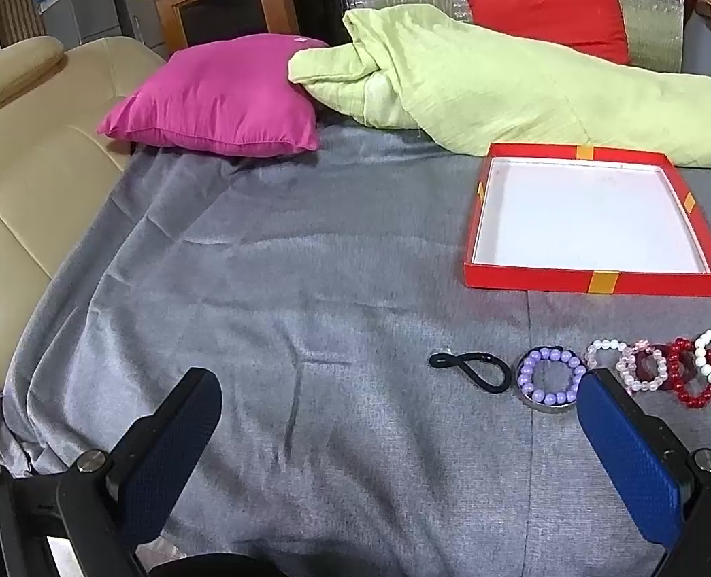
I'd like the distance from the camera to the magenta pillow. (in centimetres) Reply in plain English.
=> Measured from the camera, the magenta pillow is 62.3 cm away.
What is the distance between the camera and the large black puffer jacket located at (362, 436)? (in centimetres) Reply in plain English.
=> I can't spot any large black puffer jacket.
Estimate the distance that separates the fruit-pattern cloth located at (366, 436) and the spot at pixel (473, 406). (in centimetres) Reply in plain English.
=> I don't see a fruit-pattern cloth.
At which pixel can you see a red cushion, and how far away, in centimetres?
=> (554, 13), 79.7 cm
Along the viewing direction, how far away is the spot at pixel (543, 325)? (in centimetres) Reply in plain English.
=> The camera sees the spot at pixel (543, 325) at a depth of 33.9 cm.
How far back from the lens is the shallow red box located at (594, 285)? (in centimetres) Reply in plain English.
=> Seen from the camera, the shallow red box located at (594, 285) lies at a depth of 34.0 cm.
